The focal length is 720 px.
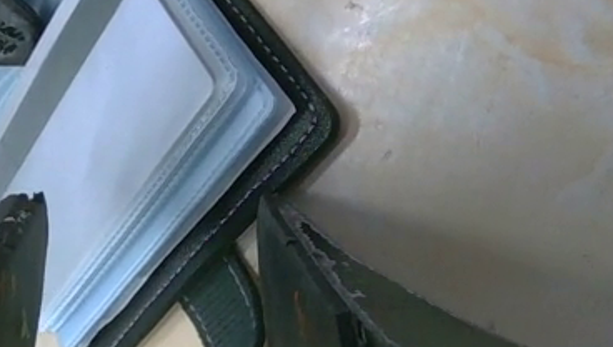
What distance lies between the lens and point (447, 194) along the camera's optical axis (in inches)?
5.29

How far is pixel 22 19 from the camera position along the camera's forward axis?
17.6 centimetres

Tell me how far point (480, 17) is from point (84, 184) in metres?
0.10

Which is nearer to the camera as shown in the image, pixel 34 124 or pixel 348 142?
pixel 348 142

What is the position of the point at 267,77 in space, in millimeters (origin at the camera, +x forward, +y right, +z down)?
(146, -8, -19)

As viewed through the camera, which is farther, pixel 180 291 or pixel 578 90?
pixel 180 291

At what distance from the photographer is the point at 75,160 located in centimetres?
17.2

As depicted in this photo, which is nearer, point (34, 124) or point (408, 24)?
point (408, 24)

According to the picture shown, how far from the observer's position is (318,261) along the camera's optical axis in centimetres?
10.8

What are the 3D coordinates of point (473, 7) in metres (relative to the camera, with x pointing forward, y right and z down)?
(0.128, 0.028, -0.028)

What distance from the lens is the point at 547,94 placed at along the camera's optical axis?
12.3cm

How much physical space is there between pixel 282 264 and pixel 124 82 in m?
0.06

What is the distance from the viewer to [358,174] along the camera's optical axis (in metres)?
0.14

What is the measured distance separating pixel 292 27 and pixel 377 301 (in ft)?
0.23

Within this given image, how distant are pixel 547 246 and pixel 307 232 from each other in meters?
0.04

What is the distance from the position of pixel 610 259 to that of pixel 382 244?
3.8cm

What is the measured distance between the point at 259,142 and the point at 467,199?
0.04 meters

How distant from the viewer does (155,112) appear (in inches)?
6.13

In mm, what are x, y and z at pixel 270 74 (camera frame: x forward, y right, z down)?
(147, -8, -20)

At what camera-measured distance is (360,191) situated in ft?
0.47

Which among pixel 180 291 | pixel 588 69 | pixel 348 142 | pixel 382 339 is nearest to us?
pixel 382 339

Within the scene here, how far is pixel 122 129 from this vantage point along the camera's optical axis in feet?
0.53

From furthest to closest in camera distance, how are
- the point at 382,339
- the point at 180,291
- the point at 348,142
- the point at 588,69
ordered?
the point at 180,291 → the point at 348,142 → the point at 588,69 → the point at 382,339
